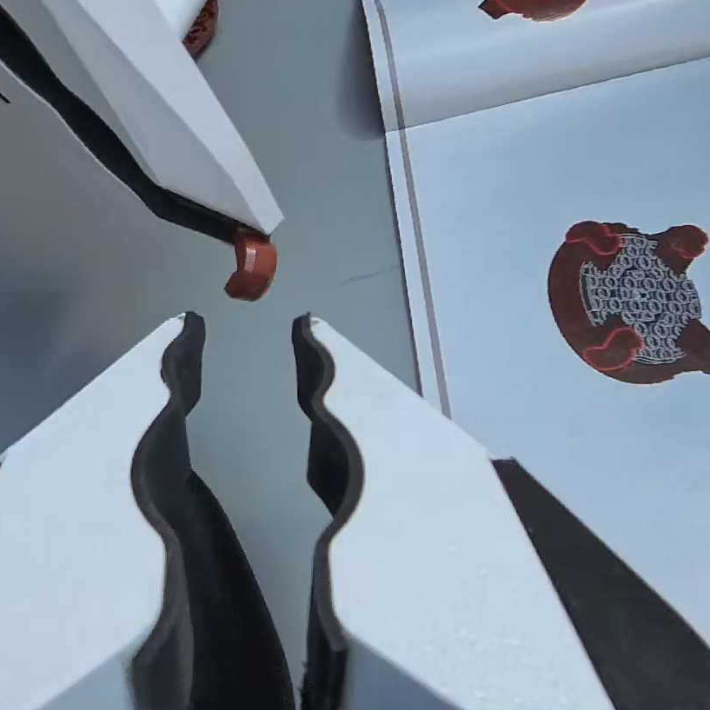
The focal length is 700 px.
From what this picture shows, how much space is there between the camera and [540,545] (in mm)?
85

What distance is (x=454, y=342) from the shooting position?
212 millimetres

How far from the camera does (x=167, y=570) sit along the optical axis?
7.5cm

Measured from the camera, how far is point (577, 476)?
0.183 m

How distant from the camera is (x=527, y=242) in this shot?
0.752 ft

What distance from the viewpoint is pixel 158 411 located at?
0.331 feet

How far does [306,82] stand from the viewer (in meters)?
0.300
